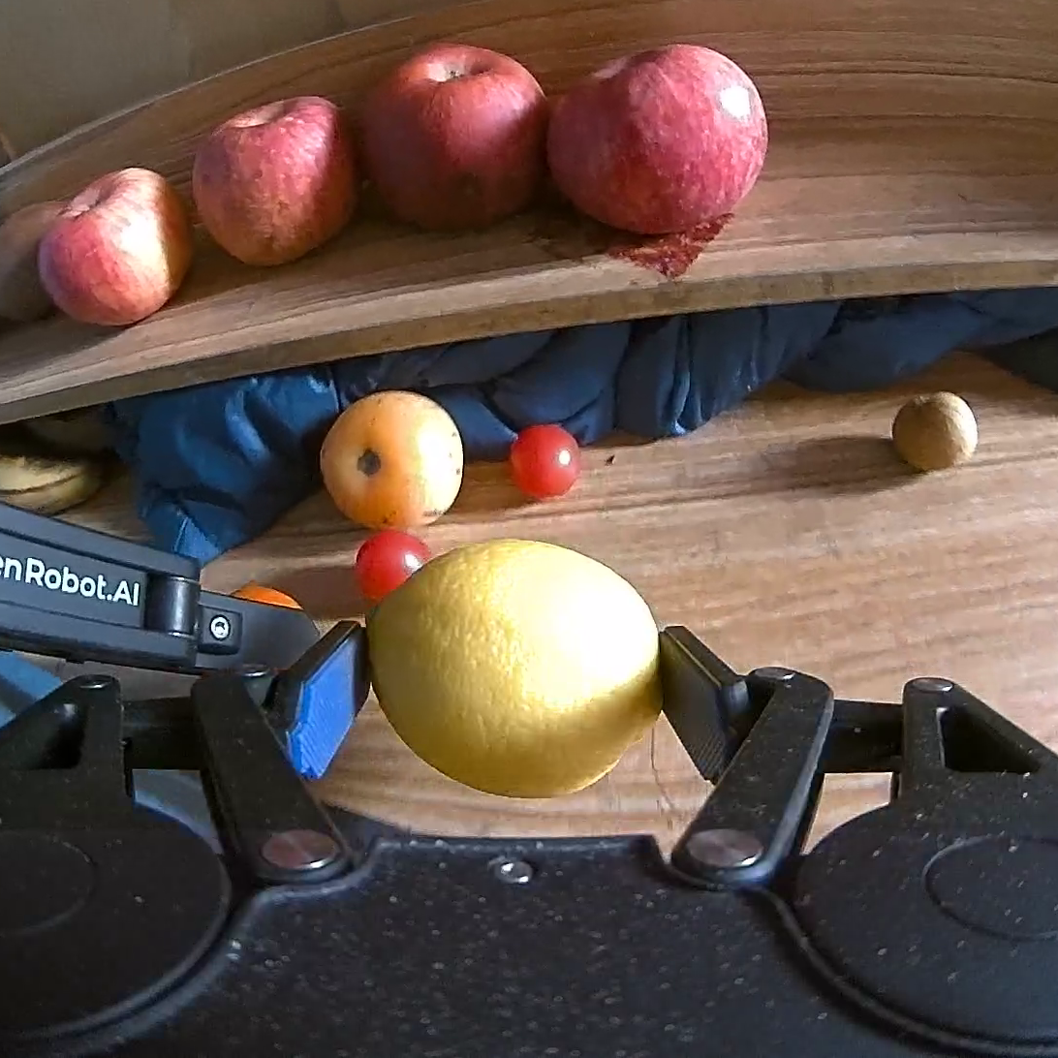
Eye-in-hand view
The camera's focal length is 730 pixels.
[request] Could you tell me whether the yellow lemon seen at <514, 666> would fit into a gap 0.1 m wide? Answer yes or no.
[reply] yes
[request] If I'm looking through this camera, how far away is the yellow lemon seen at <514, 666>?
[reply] Its depth is about 4.4 in.
